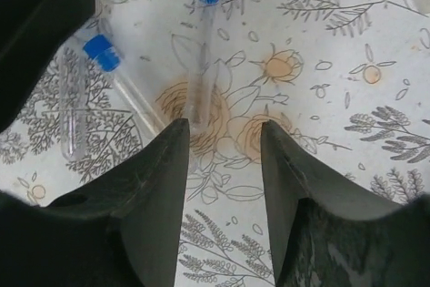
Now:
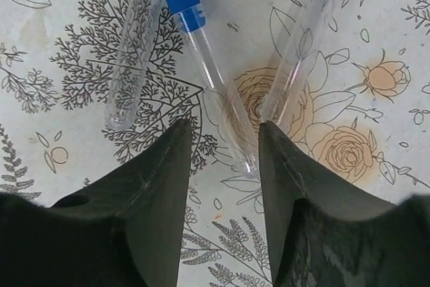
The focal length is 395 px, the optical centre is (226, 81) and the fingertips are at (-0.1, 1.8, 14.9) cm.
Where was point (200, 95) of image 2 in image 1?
[133, 118]
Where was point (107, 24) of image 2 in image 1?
[50, 81]
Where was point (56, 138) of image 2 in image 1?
[33, 178]
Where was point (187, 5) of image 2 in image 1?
[101, 50]
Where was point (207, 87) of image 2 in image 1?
[137, 111]
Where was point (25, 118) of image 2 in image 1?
[7, 169]
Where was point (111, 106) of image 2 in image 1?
[67, 143]
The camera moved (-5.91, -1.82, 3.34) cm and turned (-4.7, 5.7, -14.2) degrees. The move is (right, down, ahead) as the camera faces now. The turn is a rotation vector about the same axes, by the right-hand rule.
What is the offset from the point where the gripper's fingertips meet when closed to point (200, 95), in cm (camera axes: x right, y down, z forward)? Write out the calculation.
Match in image 1: (133, 118)
Lens distortion: small
Without the rotation = (133, 118) rotated by (4.7, -5.7, 14.2) degrees = (89, 57)
Shift in x = 89 - 200 = -111 px
Pixels from centre = 89 - 226 = -137 px
Depth = (focal length * move right - pixels from centre * move ahead) / shift = (395 * (-5.91) - (-137) * 3.34) / (-111) = (-2334.45 - (-457.58)) / (-111) = -1876.87 / (-111) = 16.9 cm
Right of the camera = (x - centre x) * depth / focal length = (200 - 226) * 16.9 / 395 = -1.1 cm
Down from the camera = (y - centre y) * depth / focal length = (95 - 81) * 16.9 / 395 = 0.6 cm
Offset = (right, down, depth) - fingertips = (-1.1, 0.6, 16.9) - (-0.1, 1.8, 14.9) = (-1.0, -1.2, 2.0) cm
Between the fingers? no
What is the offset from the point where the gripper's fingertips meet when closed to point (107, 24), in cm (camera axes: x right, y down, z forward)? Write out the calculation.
Match in image 1: (50, 81)
Lens distortion: small
Without the rotation = (50, 81) rotated by (4.7, -5.7, 14.2) degrees = (9, -3)
Shift in x = 9 - 107 = -98 px
Pixels from centre = 9 - 226 = -217 px
Depth = (focal length * move right - pixels from centre * move ahead) / shift = (395 * (-5.91) - (-217) * 3.34) / (-98) = (-2334.45 - (-724.78)) / (-98) = -1609.67 / (-98) = 16.4 cm
Right of the camera = (x - centre x) * depth / focal length = (107 - 226) * 16.4 / 395 = -4.9 cm
Down from the camera = (y - centre y) * depth / focal length = (24 - 81) * 16.4 / 395 = -2.4 cm
Offset = (right, down, depth) - fingertips = (-4.9, -2.4, 16.4) - (-0.1, 1.8, 14.9) = (-4.8, -4.2, 1.5) cm
Between the fingers? no
